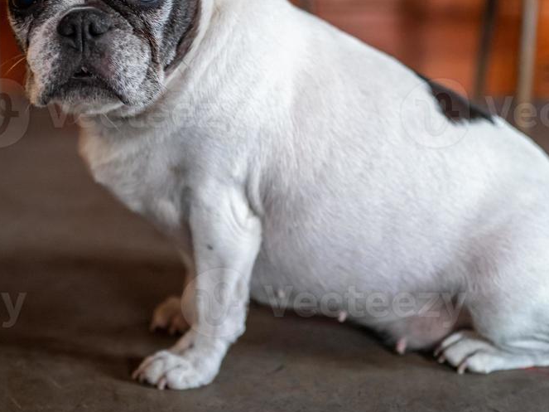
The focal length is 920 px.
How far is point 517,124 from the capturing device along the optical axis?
3694 millimetres

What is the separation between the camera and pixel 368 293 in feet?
5.56

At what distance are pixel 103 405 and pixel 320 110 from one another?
0.62m

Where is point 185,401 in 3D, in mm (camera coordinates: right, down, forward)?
(-150, 326, 1561)

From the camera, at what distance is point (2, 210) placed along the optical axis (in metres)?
2.74

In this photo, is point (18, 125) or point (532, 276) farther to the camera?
point (18, 125)

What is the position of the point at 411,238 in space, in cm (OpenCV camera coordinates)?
(24, 6, 162)

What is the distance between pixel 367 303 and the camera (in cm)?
172

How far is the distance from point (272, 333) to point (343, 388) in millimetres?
283

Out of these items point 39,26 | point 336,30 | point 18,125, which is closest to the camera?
point 39,26

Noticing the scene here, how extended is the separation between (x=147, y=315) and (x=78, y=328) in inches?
6.2

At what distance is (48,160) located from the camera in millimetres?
3443

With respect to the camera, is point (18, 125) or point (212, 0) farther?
point (18, 125)

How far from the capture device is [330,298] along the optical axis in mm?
1726

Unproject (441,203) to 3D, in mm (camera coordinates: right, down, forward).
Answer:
(293, -5, 1608)

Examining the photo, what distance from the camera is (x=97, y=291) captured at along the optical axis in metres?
2.11

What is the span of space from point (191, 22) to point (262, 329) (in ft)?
2.21

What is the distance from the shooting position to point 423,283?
5.46 ft

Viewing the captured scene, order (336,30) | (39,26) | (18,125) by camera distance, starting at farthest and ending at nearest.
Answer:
(18,125), (336,30), (39,26)

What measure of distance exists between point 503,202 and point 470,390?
0.33m

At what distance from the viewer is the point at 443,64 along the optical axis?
187 inches

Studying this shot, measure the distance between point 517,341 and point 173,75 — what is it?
0.77 meters
